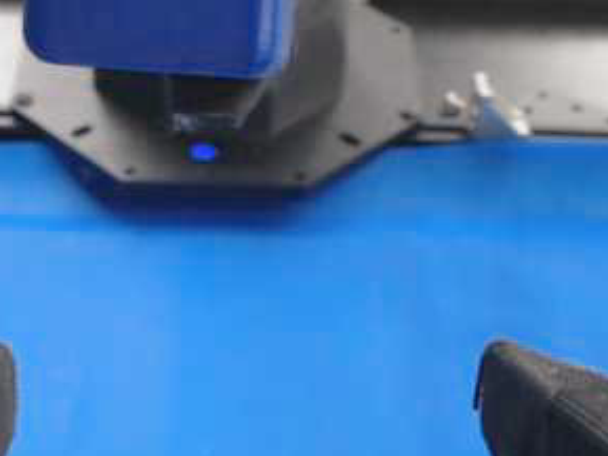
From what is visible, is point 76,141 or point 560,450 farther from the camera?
point 76,141

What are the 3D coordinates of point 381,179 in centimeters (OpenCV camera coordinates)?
(3.6, -2.2, 63.1)

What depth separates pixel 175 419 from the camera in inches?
20.41

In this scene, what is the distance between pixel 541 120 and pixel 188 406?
0.269 metres

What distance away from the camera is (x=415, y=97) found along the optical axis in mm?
662

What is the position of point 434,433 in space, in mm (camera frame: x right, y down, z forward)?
(51, 81, 524)

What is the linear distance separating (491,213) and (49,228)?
0.667 ft

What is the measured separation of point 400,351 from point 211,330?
79 millimetres

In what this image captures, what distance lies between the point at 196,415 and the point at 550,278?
0.584 ft

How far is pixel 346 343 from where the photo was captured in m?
0.559

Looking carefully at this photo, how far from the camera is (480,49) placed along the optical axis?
2.462 feet

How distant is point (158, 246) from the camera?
0.596m

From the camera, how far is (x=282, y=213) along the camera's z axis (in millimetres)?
618

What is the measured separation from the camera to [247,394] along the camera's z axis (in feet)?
1.746

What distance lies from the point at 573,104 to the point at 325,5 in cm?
16.8

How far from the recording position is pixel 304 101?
2.073 feet

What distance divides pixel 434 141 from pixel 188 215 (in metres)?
0.127

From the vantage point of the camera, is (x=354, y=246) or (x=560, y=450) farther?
(x=354, y=246)

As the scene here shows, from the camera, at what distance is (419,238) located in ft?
2.016

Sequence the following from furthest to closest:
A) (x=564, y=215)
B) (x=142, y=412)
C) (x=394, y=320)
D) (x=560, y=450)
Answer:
(x=564, y=215)
(x=394, y=320)
(x=142, y=412)
(x=560, y=450)

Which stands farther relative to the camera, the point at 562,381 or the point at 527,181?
the point at 527,181

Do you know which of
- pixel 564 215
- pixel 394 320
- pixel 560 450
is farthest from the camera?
pixel 564 215

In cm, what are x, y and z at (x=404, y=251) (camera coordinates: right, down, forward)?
(4.5, 1.1, 60.7)
